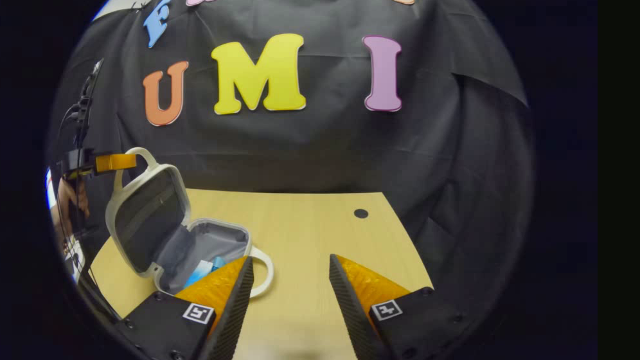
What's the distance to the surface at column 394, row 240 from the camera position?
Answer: 62.2 centimetres, roughly.
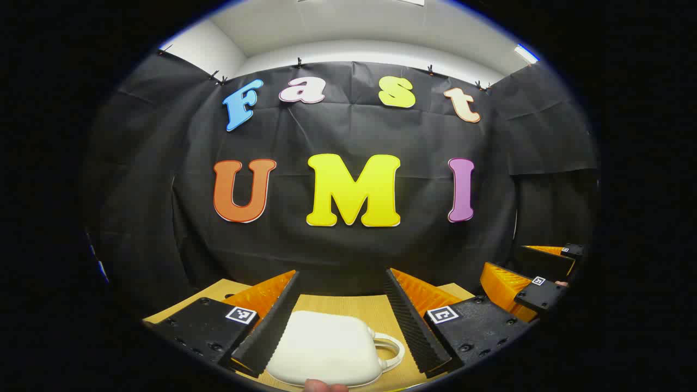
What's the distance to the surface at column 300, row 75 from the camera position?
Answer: 64.5 centimetres, roughly.
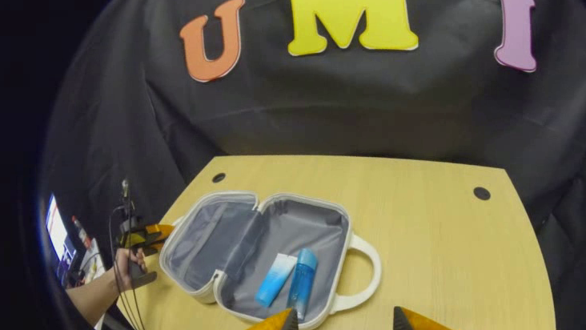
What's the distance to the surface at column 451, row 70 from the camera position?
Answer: 59.5 centimetres, roughly.
